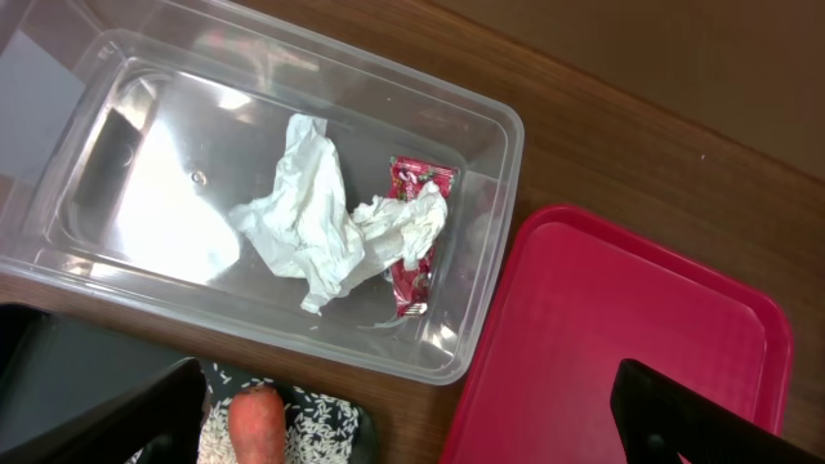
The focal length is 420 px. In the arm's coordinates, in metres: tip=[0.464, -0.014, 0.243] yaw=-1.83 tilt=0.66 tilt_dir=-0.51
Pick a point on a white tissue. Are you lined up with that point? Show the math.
White tissue: pixel (319, 245)
Going straight down, the gripper lands at: (353, 329)
Gap right in the picture ≈ -0.029 m
Gap up in the picture ≈ 0.062 m
Picture right, in the arm's axes = (cos(yaw), sin(yaw)) = (cos(-1.83), sin(-1.83)) = (-0.256, -0.967)
Picture up, in the arm's axes = (-sin(yaw), cos(yaw)) = (0.967, -0.256)
Move = gap right × picture right + gap up × picture up = -0.029 × (-0.256, -0.967) + 0.062 × (0.967, -0.256) = (0.067, 0.012) m
Goal = tip + move = (0.464, -0.014) + (0.067, 0.012) = (0.531, -0.002) m
Length of the move = √(0.067² + 0.012²) = 0.068 m
Lined up (within 0.02 m)? 0.068 ≥ 0.02, so no
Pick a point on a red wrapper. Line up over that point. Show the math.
Red wrapper: pixel (414, 173)
Going straight down, the gripper lands at: (353, 329)
Gap right in the picture ≈ 0.045 m
Gap up in the picture ≈ 0.127 m
Picture right, in the arm's axes = (cos(yaw), sin(yaw)) = (cos(-1.83), sin(-1.83)) = (-0.256, -0.967)
Picture up, in the arm's axes = (-sin(yaw), cos(yaw)) = (0.967, -0.256)
Move = gap right × picture right + gap up × picture up = 0.045 × (-0.256, -0.967) + 0.127 × (0.967, -0.256) = (0.111, -0.076) m
Goal = tip + move = (0.464, -0.014) + (0.111, -0.076) = (0.575, -0.090) m
Length of the move = √(0.111² + (-0.076)²) = 0.135 m
Lined up already (within 0.02 m)? 0.135 ≥ 0.02, so no
